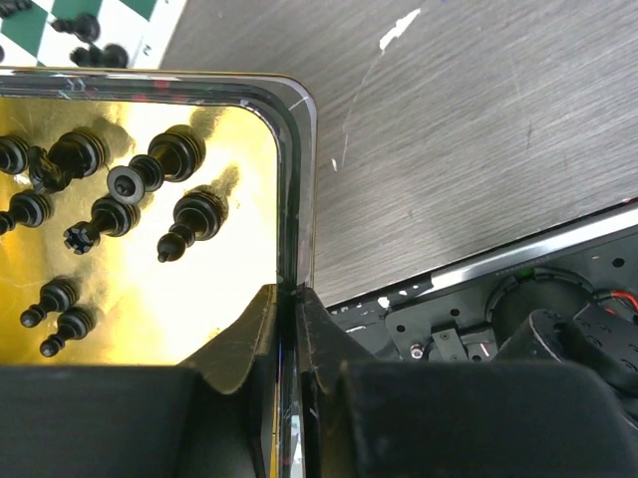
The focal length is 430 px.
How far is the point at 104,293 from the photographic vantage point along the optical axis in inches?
7.45

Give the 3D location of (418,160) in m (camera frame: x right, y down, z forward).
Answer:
(0.063, -0.050, 0.283)

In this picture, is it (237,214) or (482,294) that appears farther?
(482,294)

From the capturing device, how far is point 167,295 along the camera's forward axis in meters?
0.186

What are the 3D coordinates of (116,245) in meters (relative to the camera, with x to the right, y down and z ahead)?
(-0.087, 0.003, 0.179)

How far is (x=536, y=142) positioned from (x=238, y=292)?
0.201 meters

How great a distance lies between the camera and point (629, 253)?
0.266 m

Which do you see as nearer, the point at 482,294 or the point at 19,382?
the point at 19,382

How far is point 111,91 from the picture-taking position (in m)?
0.112

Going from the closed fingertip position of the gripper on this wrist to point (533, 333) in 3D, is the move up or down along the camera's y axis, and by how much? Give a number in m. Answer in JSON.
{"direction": "down", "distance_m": 0.019}

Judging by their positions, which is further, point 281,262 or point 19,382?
point 281,262

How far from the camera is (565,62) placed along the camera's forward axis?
246 mm

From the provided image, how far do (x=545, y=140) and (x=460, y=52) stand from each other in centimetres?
7.3

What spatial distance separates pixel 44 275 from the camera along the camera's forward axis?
7.47 inches

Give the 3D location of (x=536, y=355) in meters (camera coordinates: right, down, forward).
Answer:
(0.088, 0.047, 0.178)

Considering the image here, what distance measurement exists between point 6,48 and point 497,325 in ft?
1.334

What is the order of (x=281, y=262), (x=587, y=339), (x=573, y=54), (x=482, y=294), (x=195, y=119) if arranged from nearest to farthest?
(x=281, y=262) < (x=195, y=119) < (x=587, y=339) < (x=573, y=54) < (x=482, y=294)

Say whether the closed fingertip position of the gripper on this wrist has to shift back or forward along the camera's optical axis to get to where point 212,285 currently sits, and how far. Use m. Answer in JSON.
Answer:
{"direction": "forward", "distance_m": 0.032}

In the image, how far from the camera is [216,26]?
0.280 m

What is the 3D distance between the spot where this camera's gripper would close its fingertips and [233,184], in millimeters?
47

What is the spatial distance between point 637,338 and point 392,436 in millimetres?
220

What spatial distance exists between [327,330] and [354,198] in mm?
206

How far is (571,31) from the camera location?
0.240 meters

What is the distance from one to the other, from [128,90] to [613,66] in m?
0.253

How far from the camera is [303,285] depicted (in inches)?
5.21

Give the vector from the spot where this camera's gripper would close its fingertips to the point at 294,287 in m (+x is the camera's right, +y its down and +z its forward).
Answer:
(0.005, -0.006, -0.024)

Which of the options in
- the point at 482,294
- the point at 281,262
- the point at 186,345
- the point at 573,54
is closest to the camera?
the point at 281,262
